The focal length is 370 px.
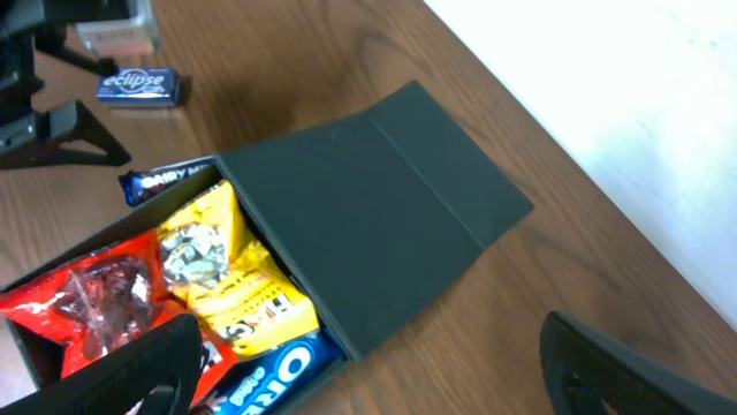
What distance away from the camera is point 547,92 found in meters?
0.433

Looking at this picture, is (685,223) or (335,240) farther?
(685,223)

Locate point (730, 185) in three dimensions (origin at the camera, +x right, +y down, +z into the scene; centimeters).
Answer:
(33.1, -1.9, 33.5)

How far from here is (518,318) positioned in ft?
1.182

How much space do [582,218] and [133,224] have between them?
0.435 metres

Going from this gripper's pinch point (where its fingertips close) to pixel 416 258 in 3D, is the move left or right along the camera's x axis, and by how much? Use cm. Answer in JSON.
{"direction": "right", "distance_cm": 4.7}

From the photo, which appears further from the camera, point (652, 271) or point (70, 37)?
point (70, 37)

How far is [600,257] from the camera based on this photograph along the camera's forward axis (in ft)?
1.266

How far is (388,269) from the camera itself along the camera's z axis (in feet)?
1.061

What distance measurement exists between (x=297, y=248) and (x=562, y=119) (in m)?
0.341

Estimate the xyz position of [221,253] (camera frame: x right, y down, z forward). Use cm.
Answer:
(-12.1, 4.0, 31.5)

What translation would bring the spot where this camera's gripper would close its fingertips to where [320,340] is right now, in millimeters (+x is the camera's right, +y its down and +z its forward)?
(-36, 76, 211)

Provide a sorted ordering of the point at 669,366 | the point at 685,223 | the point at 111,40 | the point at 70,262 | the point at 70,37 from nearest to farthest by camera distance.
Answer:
the point at 111,40
the point at 70,262
the point at 669,366
the point at 685,223
the point at 70,37

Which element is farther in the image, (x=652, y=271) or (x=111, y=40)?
(x=652, y=271)

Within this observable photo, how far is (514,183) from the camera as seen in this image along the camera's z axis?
0.409 meters

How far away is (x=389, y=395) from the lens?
331mm

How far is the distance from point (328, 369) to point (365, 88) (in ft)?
1.000

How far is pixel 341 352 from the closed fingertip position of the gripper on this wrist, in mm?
230

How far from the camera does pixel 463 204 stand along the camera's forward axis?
39.5cm

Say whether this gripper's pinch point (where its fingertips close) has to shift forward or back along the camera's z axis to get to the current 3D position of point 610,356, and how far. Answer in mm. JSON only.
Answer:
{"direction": "back", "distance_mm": 27}

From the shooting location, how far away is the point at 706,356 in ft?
1.176

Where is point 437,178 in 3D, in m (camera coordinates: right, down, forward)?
(0.077, -0.030, 0.403)

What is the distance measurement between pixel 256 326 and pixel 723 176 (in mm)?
430

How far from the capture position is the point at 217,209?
1.039 ft

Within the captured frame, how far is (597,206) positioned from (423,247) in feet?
0.684

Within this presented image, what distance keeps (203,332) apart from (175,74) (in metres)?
0.286

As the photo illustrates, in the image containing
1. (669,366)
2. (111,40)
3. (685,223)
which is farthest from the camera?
(685,223)
